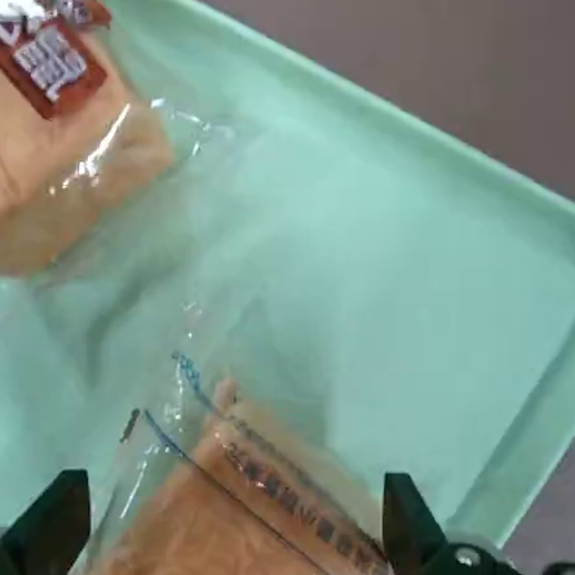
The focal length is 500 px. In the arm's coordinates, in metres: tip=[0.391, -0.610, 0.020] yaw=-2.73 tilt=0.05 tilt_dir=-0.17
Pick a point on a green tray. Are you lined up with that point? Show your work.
Green tray: at (454, 304)
Where the gripper would land: (239, 479)
Error right in the picture ≈ 0.069 m
Error up in the picture ≈ 0.053 m
Picture right, in the arm's axes = (cos(yaw), sin(yaw)) = (cos(-2.73), sin(-2.73)) = (-0.916, -0.400)
Picture up, in the arm's axes = (-sin(yaw), cos(yaw)) = (0.400, -0.916)
Move = error right × picture right + error up × picture up = 0.069 × (-0.916, -0.400) + 0.053 × (0.400, -0.916) = (-0.042, -0.076) m
Target = tip + move = (0.391, -0.610) + (-0.042, -0.076) = (0.349, -0.686) m
Distance to move = √((-0.042)² + (-0.076)²) = 0.087 m
Lined up (within 0.02 m)? 0.087 ≥ 0.02, so no
